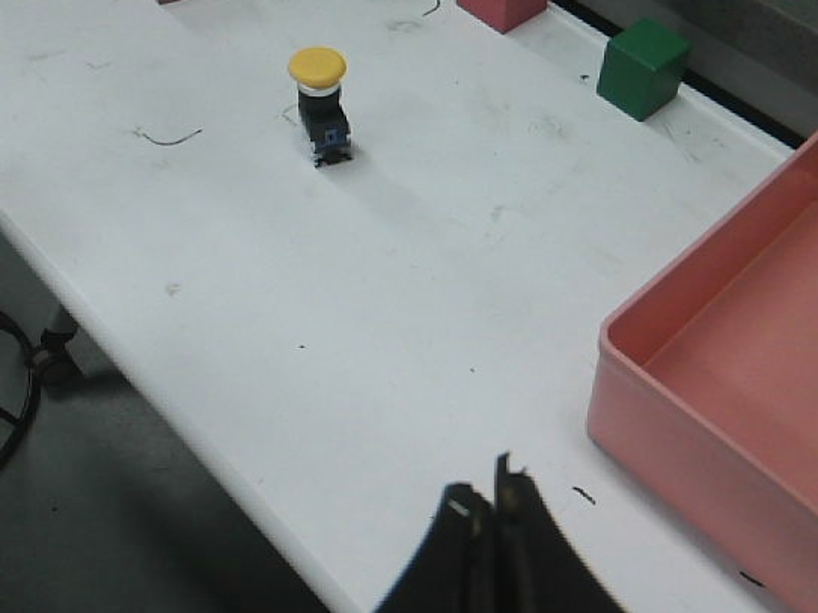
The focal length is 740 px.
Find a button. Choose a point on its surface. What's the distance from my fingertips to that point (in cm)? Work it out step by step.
Where the fingertips would meet: at (496, 538), depth ~ 11.7 cm
Button: at (320, 104), depth ~ 50.8 cm
Ahead = object depth - fingertip depth = 50.8 - 11.7 = 39.1 cm
Right of the fingertips ~ -11.0 cm
Down from the fingertips ~ -18.9 cm
Total distance = sqrt(ahead**2 + right**2 + down**2) = sqrt(39.1**2 + (-11.0)**2 + (-18.9)**2) = 44.8 cm
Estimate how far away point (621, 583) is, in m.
0.40
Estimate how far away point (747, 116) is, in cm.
60.8
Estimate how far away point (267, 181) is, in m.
0.54
